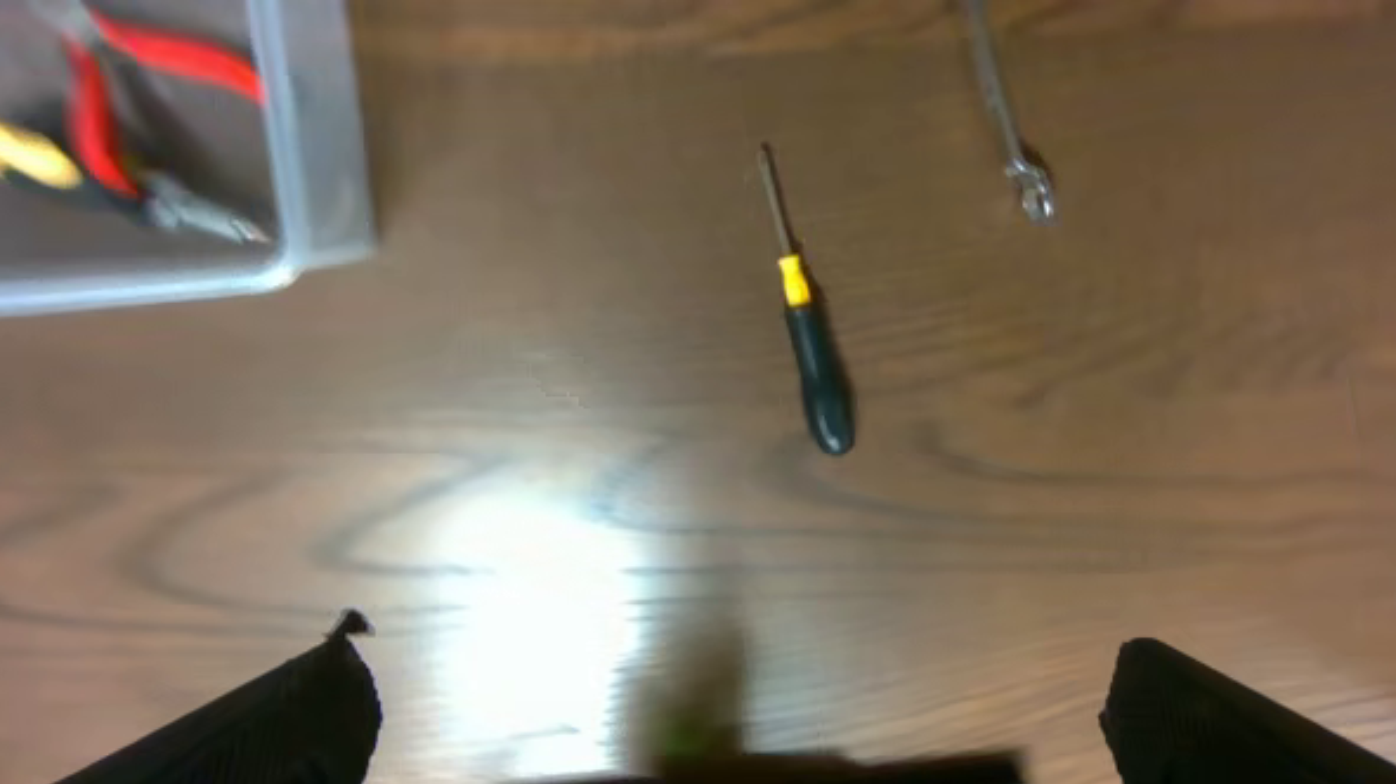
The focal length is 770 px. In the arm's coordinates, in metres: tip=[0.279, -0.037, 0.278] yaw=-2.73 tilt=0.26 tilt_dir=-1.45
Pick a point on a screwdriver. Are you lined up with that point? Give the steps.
Screwdriver: pixel (823, 376)
Going straight down, the gripper lands at: (694, 384)
Offset right in the image ≈ 0.061 m
Offset up in the image ≈ 0.006 m
Image right, in the arm's axes = (cos(yaw), sin(yaw)) = (cos(-2.73), sin(-2.73)) = (-0.916, -0.400)
Image up, in the arm's axes = (-sin(yaw), cos(yaw)) = (0.400, -0.916)
Move = offset right · image right + offset up · image up = 0.061 · (-0.916, -0.400) + 0.006 · (0.400, -0.916) = (-0.053, -0.030) m
Goal = tip + move = (0.279, -0.037) + (-0.053, -0.030) = (0.226, -0.067) m
Distance to move = √((-0.053)² + (-0.030)²) = 0.061 m
Lined up (within 0.02 m)? 0.061 ≥ 0.02, so no
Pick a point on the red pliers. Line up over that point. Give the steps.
Red pliers: pixel (187, 57)
Going straight down, the gripper lands at: (694, 384)
Offset right in the image ≈ -0.222 m
Offset up in the image ≈ 0.148 m
Image right, in the arm's axes = (cos(yaw), sin(yaw)) = (cos(-2.73), sin(-2.73)) = (-0.916, -0.400)
Image up, in the arm's axes = (-sin(yaw), cos(yaw)) = (0.400, -0.916)
Move = offset right · image right + offset up · image up = -0.222 · (-0.916, -0.400) + 0.148 · (0.400, -0.916) = (0.263, -0.047) m
Goal = tip + move = (0.279, -0.037) + (0.263, -0.047) = (0.542, -0.084) m
Distance to move = √(0.263² + (-0.047)²) = 0.267 m
Already lined up (within 0.02 m)? 0.267 ≥ 0.02, so no
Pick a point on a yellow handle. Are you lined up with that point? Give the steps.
Yellow handle: pixel (797, 284)
Going straight down, the gripper lands at: (694, 384)
Offset right in the image ≈ 0.049 m
Offset up in the image ≈ 0.050 m
Image right, in the arm's axes = (cos(yaw), sin(yaw)) = (cos(-2.73), sin(-2.73)) = (-0.916, -0.400)
Image up, in the arm's axes = (-sin(yaw), cos(yaw)) = (0.400, -0.916)
Move = offset right · image right + offset up · image up = 0.049 · (-0.916, -0.400) + 0.050 · (0.400, -0.916) = (-0.025, -0.065) m
Goal = tip + move = (0.279, -0.037) + (-0.025, -0.065) = (0.254, -0.102) m
Distance to move = √((-0.025)² + (-0.065)²) = 0.070 m
Lined up (within 0.02 m)? 0.070 ≥ 0.02, so no
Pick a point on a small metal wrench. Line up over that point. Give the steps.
Small metal wrench: pixel (1033, 180)
Going straight down, the gripper lands at: (694, 384)
Offset right in the image ≈ 0.163 m
Offset up in the image ≈ 0.099 m
Image right, in the arm's axes = (cos(yaw), sin(yaw)) = (cos(-2.73), sin(-2.73)) = (-0.916, -0.400)
Image up, in the arm's axes = (-sin(yaw), cos(yaw)) = (0.400, -0.916)
Move = offset right · image right + offset up · image up = 0.163 · (-0.916, -0.400) + 0.099 · (0.400, -0.916) = (-0.110, -0.156) m
Goal = tip + move = (0.279, -0.037) + (-0.110, -0.156) = (0.169, -0.193) m
Distance to move = √((-0.110)² + (-0.156)²) = 0.191 m
Already lined up (within 0.02 m)? 0.191 ≥ 0.02, so no
